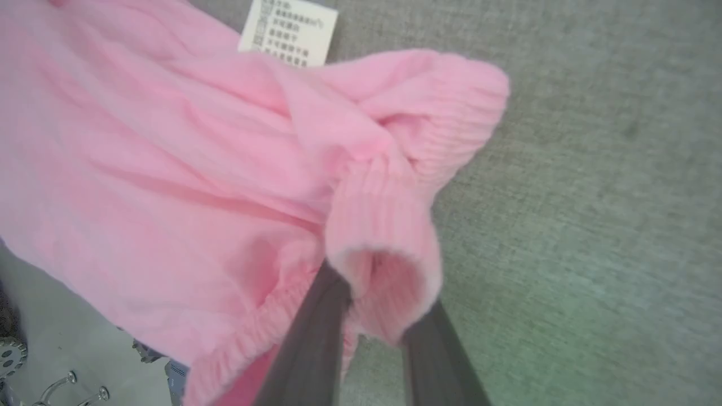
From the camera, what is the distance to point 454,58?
0.075m

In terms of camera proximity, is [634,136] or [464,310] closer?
[634,136]

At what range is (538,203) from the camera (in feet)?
0.243

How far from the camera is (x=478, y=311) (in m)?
0.087

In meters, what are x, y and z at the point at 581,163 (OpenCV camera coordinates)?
(0.056, -0.010, 0.069)

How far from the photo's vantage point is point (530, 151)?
2.86 inches

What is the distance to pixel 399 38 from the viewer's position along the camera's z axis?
80mm

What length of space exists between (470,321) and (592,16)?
8.8cm

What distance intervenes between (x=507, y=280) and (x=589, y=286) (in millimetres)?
20

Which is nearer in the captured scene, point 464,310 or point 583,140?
point 583,140

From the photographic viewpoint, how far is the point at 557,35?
0.066 meters

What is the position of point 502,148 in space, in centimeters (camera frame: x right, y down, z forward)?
(3.9, -1.5, 7.5)

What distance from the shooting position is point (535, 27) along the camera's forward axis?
67 mm

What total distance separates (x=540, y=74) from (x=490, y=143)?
0.80 inches

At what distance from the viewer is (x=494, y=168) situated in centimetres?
7.7

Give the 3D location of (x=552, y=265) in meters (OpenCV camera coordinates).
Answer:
(0.054, 0.018, 0.076)

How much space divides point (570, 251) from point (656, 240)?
0.063 ft

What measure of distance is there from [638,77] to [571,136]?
0.062 ft

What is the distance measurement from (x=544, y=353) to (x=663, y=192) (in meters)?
0.054

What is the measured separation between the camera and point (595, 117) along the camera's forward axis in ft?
0.217
